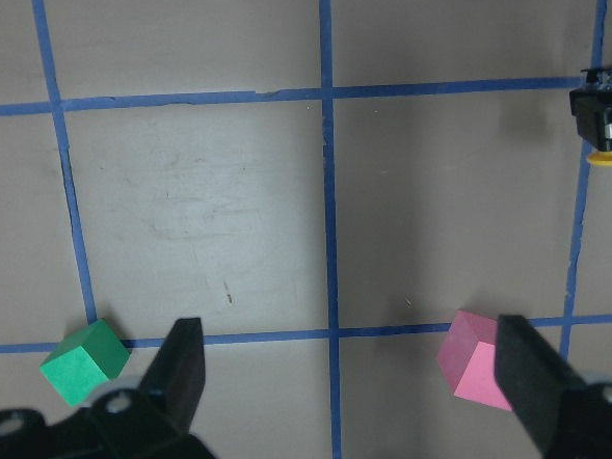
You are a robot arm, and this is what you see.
<question>Am I, at my fingertips, closer than 20 inches to the green cube seen at (91,355)? Write 1 for yes and 0 for no.</question>
<answer>1</answer>
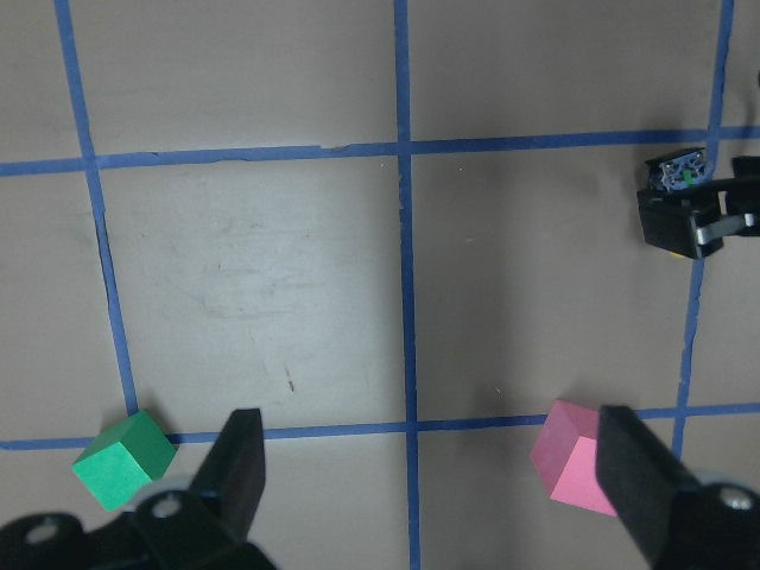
<question>Am I, at my fingertips, closer than 19 inches to the pink cube seen at (563,454)? Write 1 for yes and 0 for no.</question>
<answer>1</answer>
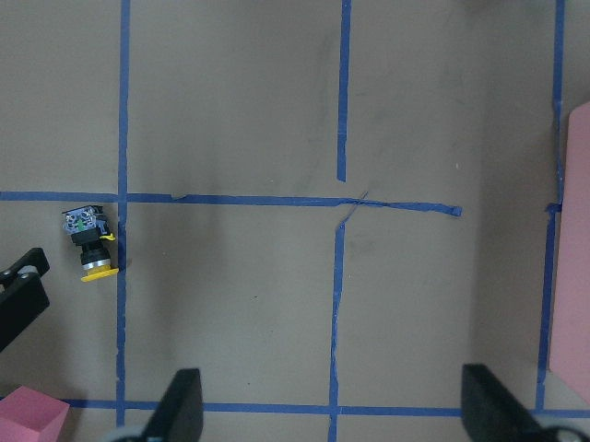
<question>Am I, at my fingertips, closer than 30 inches to the pink cube seen at (31,416)? Write 1 for yes and 0 for no.</question>
<answer>1</answer>
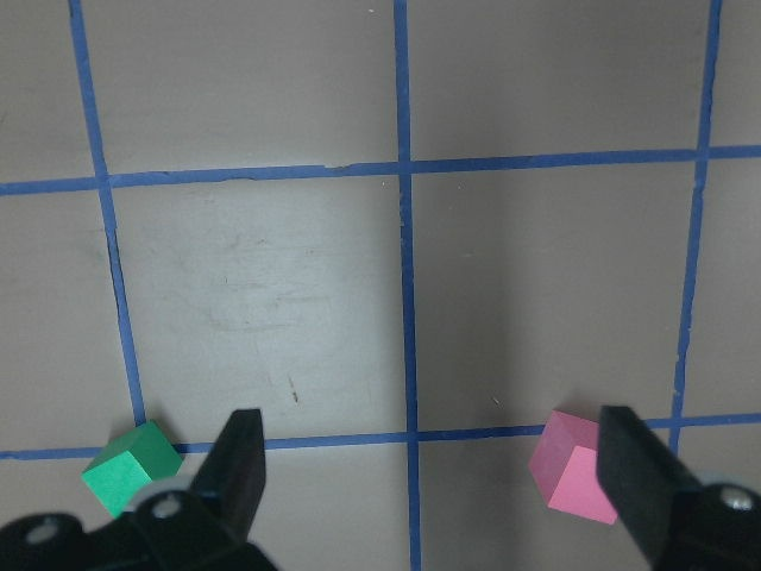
<question>Am I, at my fingertips, closer than 8.1 inches to the pink cube seen at (564,460)? Write 1 for yes and 0 for no.</question>
<answer>0</answer>
